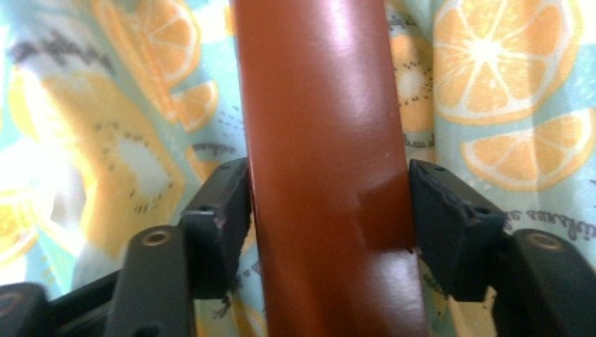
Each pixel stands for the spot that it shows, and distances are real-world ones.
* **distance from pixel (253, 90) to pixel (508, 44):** 8 cm
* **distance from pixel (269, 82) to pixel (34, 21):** 5 cm
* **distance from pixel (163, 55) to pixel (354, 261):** 12 cm
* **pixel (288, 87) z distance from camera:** 9 cm
